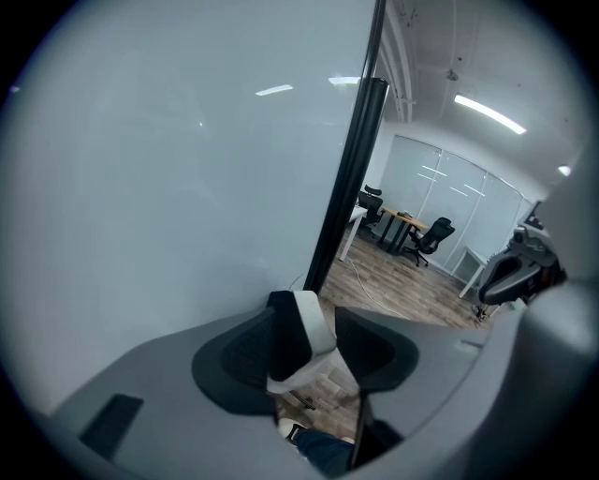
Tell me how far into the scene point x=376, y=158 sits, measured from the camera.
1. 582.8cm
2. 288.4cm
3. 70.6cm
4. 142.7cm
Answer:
2
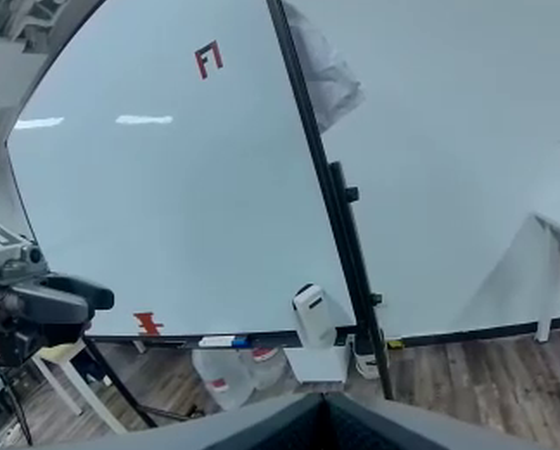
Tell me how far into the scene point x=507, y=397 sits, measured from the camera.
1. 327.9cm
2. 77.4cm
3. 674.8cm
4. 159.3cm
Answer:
2
